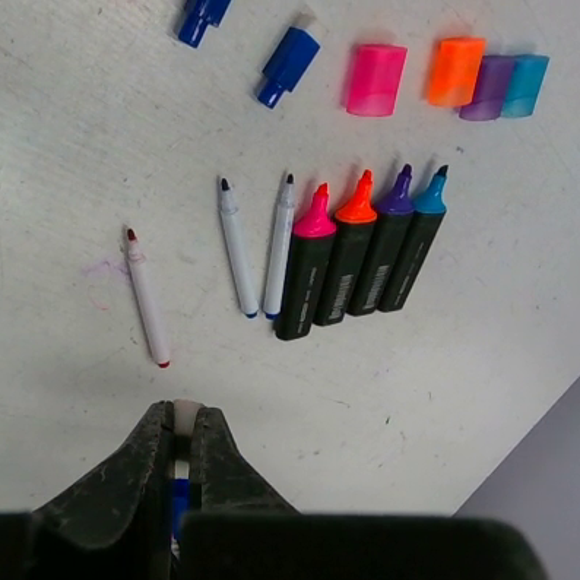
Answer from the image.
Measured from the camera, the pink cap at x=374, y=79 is 27.3 centimetres away.
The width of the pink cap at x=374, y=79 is 2.6 centimetres.
